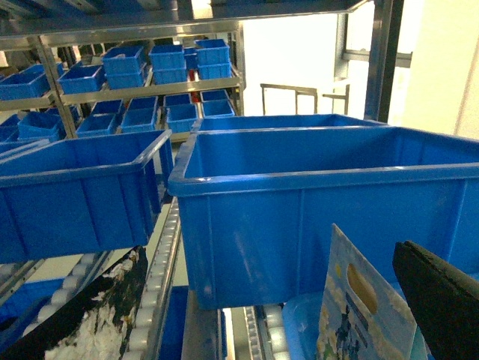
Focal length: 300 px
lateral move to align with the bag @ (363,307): 3 inches to the right
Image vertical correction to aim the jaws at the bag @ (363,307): Down
